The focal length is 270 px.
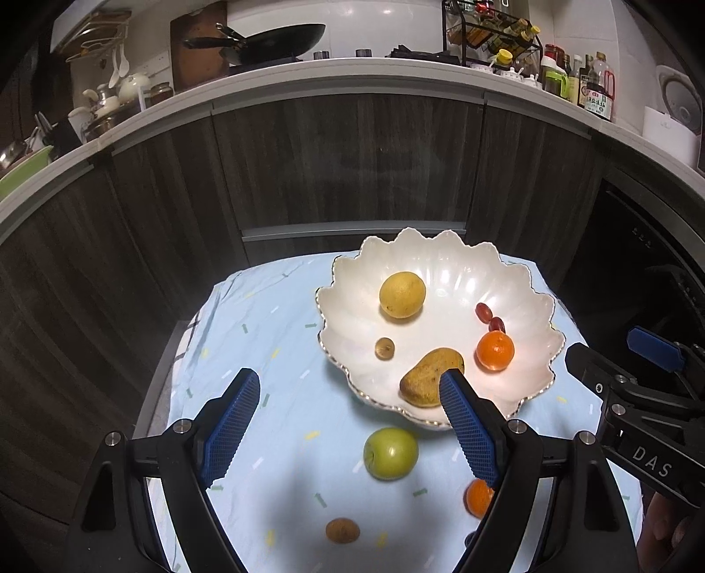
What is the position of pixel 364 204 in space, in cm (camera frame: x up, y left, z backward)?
(22.2, -3.5, -60.4)

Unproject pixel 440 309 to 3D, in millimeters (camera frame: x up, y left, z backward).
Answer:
(-13, -121, -348)

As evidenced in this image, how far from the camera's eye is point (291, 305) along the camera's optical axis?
14.54 inches

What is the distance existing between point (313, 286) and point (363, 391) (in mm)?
214

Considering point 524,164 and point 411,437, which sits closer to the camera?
point 411,437

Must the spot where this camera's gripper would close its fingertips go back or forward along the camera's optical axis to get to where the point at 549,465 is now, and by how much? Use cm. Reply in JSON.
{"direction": "back", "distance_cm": 7.7}

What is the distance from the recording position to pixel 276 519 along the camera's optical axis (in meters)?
0.177

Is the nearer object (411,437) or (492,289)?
(411,437)

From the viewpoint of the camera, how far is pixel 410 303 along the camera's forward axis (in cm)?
30.8

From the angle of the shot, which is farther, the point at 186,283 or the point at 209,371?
the point at 186,283

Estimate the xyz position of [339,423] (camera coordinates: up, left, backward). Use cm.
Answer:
(-12.3, 1.0, -25.1)

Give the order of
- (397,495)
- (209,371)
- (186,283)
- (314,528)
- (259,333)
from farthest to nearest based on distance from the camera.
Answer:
(186,283)
(259,333)
(209,371)
(397,495)
(314,528)

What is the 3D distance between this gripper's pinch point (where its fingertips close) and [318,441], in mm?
150

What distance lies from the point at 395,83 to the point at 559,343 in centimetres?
52.3

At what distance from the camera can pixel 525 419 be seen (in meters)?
0.230

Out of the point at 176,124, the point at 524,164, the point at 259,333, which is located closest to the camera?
the point at 259,333

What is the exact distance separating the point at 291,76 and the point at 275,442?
0.579 meters

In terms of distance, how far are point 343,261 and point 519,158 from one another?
0.529m

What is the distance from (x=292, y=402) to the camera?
0.267m

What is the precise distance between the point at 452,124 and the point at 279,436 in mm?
624

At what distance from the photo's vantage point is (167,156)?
0.475 metres

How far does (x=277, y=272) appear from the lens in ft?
1.386

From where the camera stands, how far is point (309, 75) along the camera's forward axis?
37.7 cm

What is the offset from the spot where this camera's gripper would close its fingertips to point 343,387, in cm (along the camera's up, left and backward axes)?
(-5.9, 0.6, -15.1)

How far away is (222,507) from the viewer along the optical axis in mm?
177

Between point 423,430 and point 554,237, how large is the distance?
2.451 ft

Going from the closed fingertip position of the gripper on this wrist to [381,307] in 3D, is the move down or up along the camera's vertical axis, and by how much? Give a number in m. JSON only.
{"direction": "up", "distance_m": 0.025}
